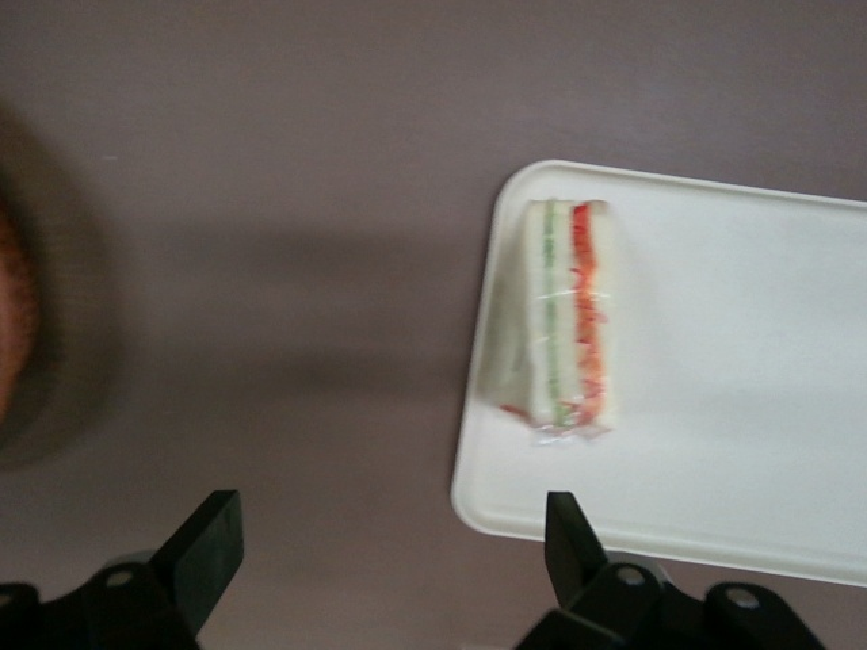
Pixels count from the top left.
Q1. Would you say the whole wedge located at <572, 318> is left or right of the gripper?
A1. Right

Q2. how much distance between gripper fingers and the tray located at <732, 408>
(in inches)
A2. ~11.5in

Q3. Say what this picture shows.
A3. It shows a wrapped, layered item that looks like a sandwich on a white tray, with black gripper jaws below and a partly visible brown round object at the left.

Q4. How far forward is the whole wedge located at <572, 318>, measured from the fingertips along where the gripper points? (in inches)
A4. ~5.3in

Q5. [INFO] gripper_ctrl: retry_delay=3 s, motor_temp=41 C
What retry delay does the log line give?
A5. 3 s

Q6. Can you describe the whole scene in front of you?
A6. I'm looking at a grey-brown surface with a white tray on the right, holding what looks like a wrapped sandwich with green and red-orange filling. On the left edge there is part of a blurry brown round object with something reddish-orange in it. My two black gripper jaws show at the bottom.

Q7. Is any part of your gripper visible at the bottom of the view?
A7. Yes, two black gripper jaws can be seen along the bottom edge.

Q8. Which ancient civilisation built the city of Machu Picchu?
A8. The Inca

